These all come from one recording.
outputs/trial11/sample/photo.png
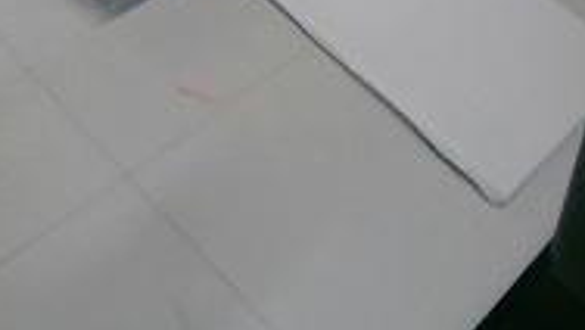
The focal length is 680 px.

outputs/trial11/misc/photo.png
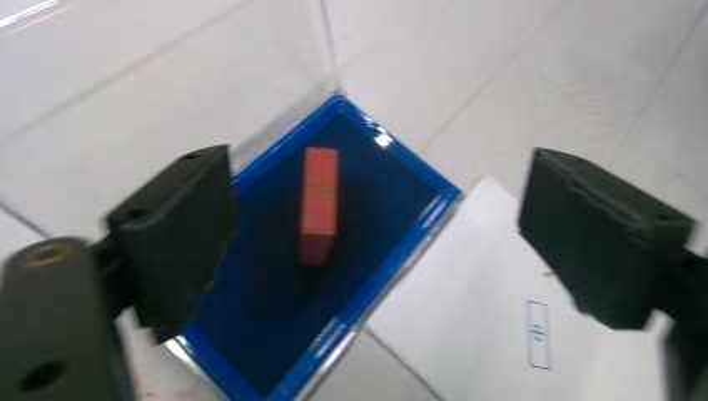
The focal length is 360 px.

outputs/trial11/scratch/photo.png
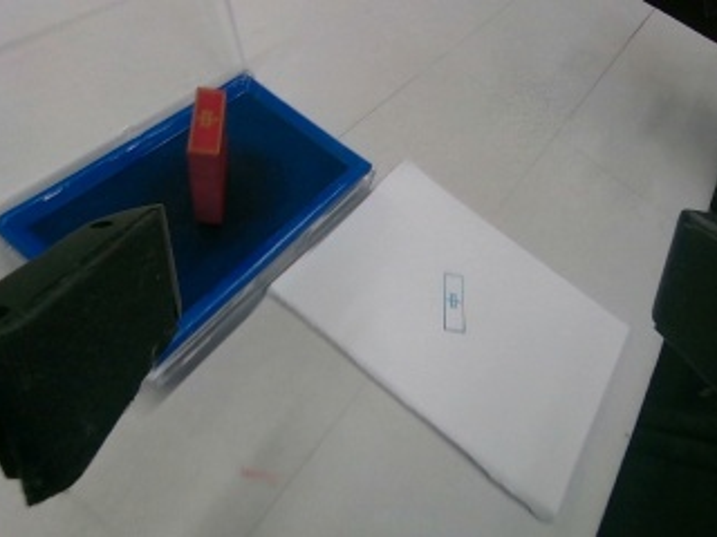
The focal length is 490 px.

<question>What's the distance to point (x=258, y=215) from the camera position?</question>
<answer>Depth: 8.2 inches.</answer>
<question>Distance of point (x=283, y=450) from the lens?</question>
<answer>Around 7.0 inches.</answer>
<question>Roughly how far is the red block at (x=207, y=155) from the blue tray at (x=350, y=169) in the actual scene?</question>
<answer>About 3.2 inches apart.</answer>
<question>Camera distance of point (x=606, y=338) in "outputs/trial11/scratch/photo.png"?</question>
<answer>About 9.1 inches from the camera.</answer>
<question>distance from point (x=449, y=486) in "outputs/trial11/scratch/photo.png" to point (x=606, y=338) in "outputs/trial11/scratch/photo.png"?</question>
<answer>4.4 inches</answer>
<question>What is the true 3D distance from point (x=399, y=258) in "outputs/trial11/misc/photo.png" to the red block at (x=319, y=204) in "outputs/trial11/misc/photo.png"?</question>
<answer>Best guess: 2.2 inches.</answer>
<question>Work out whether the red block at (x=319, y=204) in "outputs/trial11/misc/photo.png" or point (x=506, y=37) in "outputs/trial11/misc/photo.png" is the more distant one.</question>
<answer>Point (x=506, y=37) in "outputs/trial11/misc/photo.png" is further away.</answer>
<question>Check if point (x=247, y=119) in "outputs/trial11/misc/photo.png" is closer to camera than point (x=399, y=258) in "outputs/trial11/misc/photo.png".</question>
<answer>No</answer>
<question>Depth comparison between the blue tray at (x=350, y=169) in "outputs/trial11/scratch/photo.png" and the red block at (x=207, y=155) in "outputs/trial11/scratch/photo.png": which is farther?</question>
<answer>The blue tray lies farther out.</answer>
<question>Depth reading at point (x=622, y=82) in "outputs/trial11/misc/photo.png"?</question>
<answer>Maybe 10.2 inches.</answer>
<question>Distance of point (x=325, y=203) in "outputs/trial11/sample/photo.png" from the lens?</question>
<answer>The depth is 8.9 inches.</answer>
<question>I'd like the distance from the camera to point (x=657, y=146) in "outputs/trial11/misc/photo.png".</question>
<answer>Roughly 9.4 inches from the viewpoint.</answer>
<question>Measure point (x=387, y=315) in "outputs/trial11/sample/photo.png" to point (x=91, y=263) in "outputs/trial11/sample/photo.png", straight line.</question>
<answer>It comes to 3.6 inches.</answer>
